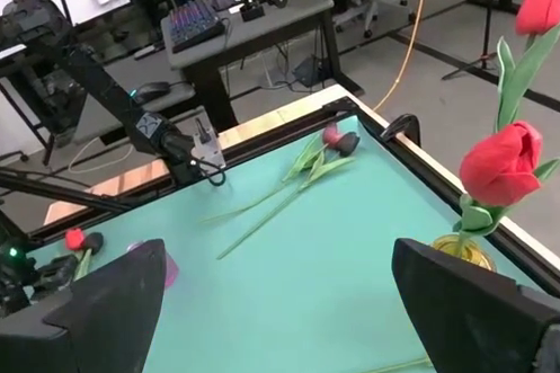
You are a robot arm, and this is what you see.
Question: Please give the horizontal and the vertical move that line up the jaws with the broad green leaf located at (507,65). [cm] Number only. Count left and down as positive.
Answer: [-19.6, -4.7]

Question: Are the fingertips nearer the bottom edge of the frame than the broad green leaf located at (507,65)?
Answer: yes

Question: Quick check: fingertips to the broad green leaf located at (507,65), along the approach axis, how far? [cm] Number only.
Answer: 21.7

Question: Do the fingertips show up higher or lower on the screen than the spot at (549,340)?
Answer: higher

